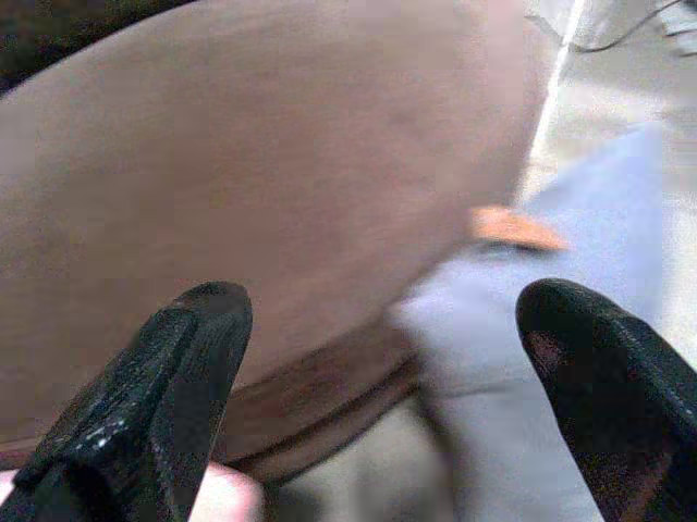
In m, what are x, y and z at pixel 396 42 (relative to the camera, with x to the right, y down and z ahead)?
(0.043, -0.201, 0.408)

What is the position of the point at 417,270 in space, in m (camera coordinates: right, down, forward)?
(0.046, 0.006, 0.305)

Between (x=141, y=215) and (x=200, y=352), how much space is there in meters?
0.246

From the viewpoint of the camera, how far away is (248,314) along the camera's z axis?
0.104 m

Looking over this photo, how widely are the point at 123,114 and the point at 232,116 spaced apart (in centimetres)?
9.6

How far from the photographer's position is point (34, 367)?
0.254 m

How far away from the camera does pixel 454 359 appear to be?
260mm

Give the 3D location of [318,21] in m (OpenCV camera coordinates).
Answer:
(-0.031, -0.237, 0.438)

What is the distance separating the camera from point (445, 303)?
0.257m

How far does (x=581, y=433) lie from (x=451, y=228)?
248 millimetres

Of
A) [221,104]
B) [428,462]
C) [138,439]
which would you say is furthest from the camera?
[428,462]

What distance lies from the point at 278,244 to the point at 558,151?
80.6cm

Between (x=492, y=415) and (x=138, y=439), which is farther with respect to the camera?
(x=492, y=415)

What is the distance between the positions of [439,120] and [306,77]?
0.380 feet

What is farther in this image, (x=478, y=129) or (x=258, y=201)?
(x=478, y=129)

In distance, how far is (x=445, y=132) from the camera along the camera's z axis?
35.0 centimetres

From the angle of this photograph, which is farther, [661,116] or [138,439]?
[661,116]

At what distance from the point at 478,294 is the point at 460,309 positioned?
1.5cm

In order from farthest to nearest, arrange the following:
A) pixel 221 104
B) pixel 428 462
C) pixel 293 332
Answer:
pixel 428 462
pixel 221 104
pixel 293 332

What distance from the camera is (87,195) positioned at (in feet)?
0.992

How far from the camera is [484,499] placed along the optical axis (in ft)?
1.188

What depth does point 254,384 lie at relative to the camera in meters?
0.277

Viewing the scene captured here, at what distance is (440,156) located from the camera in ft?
1.106
